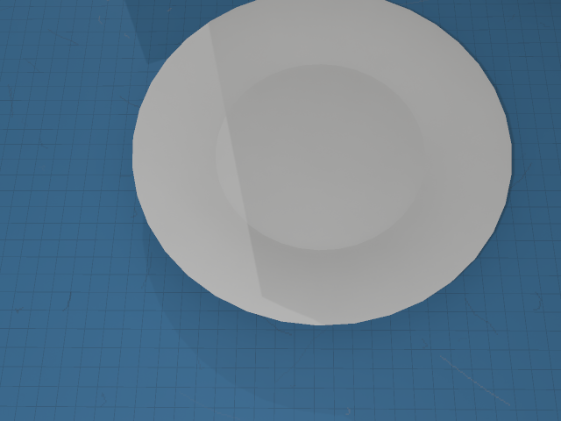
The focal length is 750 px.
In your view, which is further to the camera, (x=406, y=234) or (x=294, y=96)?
(x=294, y=96)

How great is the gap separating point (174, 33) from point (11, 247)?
0.161 meters

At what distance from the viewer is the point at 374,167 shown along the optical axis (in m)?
0.413

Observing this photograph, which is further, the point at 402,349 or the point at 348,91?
the point at 348,91

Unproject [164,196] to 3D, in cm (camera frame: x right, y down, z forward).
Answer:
(-6.2, -0.8, 39.8)

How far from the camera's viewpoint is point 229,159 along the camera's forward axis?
0.417 meters

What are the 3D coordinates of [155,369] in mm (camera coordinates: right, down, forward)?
(-63, 80, 375)

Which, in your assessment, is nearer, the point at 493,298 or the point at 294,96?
the point at 493,298

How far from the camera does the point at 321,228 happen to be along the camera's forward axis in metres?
0.399

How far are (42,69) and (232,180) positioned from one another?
0.459 ft

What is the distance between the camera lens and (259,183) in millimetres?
411

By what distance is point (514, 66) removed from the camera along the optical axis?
17.42 inches

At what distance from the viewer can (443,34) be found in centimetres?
43.2

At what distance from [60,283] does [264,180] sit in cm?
12.2

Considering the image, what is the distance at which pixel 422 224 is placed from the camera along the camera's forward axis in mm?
394

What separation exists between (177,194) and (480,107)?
0.570 feet

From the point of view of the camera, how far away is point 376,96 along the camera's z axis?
43.1 centimetres
